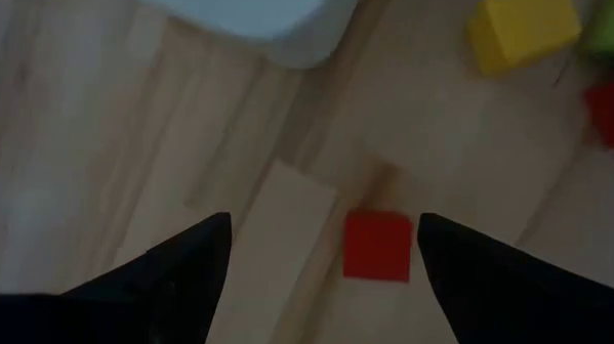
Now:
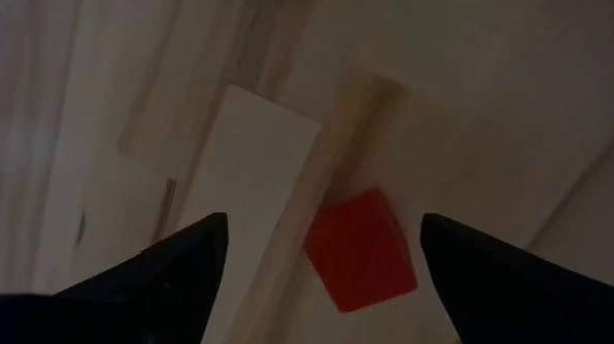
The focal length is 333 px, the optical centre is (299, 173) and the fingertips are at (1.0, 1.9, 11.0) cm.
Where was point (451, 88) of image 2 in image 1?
[434, 166]
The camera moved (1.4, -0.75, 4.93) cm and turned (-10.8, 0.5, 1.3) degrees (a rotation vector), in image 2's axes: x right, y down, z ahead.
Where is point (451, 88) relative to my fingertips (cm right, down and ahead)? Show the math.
Same point in image 1: (434, 166)
Lens distortion: small
Without the rotation = (434, 166) rotated by (10.8, -0.5, -1.3) degrees = (433, 99)
Disparity in x = 433 - 451 = -18 px
Pixels from centre = 433 - 299 = 134 px
Depth = (focal length * move right - pixels from centre * move ahead) / disparity = (333 * 1.4 - 134 * 4.93) / (-18) = (466.2 - 660.62) / (-18) = -194.42 / (-18) = 10.8 cm
Right of the camera = (x - centre x) * depth / focal length = (451 - 299) * 10.8 / 333 = 4.9 cm
Down from the camera = (y - centre y) * depth / focal length = (88 - 173) * 10.8 / 333 = -2.8 cm
From the fingertips = (right, down, depth) - fingertips = (4.9, -2.8, 10.8) - (1.0, 1.9, 11.0) = (3.9, -4.7, -0.2) cm
Between the fingers? no
